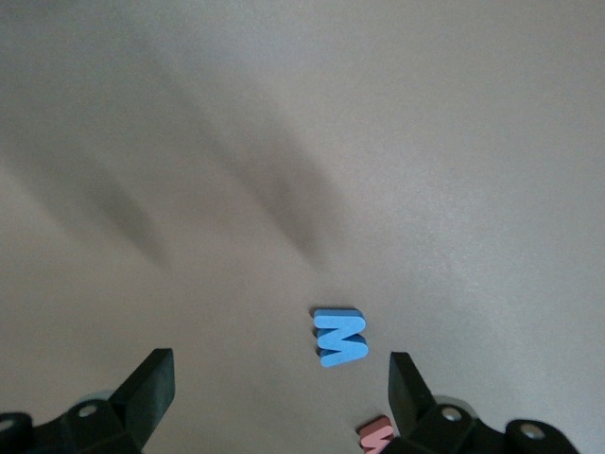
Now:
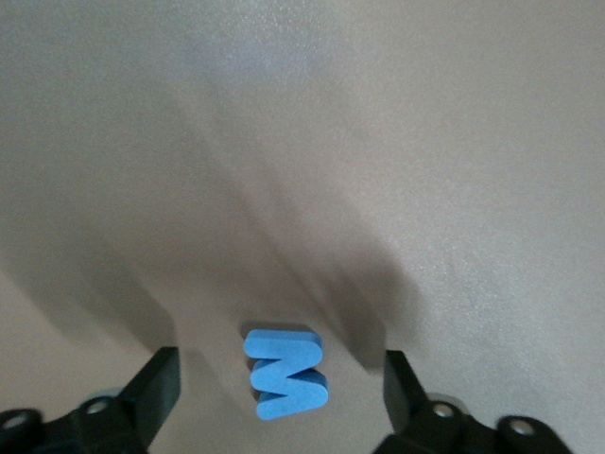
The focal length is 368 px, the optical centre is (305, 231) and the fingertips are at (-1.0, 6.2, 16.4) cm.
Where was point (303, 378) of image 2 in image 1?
[352, 340]
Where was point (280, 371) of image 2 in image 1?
[337, 336]
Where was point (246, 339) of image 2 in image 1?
[314, 316]
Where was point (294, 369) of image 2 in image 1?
[346, 334]
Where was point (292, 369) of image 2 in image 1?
[345, 334]
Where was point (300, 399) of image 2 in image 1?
[349, 353]
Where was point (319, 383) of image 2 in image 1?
[362, 342]
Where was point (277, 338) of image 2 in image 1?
[335, 315]
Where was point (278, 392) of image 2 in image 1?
[335, 349]
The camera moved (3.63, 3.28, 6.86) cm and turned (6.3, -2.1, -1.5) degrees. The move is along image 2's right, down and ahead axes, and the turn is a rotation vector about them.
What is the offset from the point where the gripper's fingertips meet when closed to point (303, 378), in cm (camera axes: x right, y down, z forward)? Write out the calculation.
Match in image 1: (352, 340)
Lens distortion: small
With the camera's turn undone = (352, 340) rotated by (-6.3, 2.1, 1.5) degrees = (364, 388)
Parallax in x = 364 - 303 = 61 px
Pixels from centre = 364 - 305 = 59 px
Depth = (focal length × move right - pixels from centre × move ahead) / parallax = (368 × 3.63 - 59 × 6.86) / 61 = (1335.84 - 404.74) / 61 = 931.1 / 61 = 15.3 cm
Right of the camera = (x - centre x) × depth / focal length = (303 - 305) × 15.3 / 368 = -0.1 cm
Down from the camera = (y - centre y) × depth / focal length = (378 - 231) × 15.3 / 368 = 6.1 cm
Offset = (right, down, depth) - fingertips = (-0.1, 6.1, 15.3) - (-1.0, 6.2, 16.4) = (0.9, -0.1, -1.1) cm
Between the fingers? yes
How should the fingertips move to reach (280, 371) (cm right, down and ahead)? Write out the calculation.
Match in image 1: (337, 336)
Lens distortion: small
With the camera's turn undone = (337, 336) rotated by (-6.3, 2.1, 1.5) degrees = (349, 383)
Parallax in x = 349 - 280 = 69 px
Pixels from centre = 349 - 305 = 44 px
Depth = (focal length × move right - pixels from centre × move ahead) / parallax = (368 × 3.63 - 44 × 6.86) / 69 = (1335.84 - 301.84) / 69 = 1034 / 69 = 15.0 cm
Right of the camera = (x - centre x) × depth / focal length = (280 - 305) × 15.0 / 368 = -1.0 cm
Down from the camera = (y - centre y) × depth / focal length = (371 - 231) × 15.0 / 368 = 5.7 cm
Offset = (right, down, depth) - fingertips = (-1.0, 5.7, 15.0) - (-1.0, 6.2, 16.4) = (0.0, -0.5, -1.4) cm
Between the fingers? yes
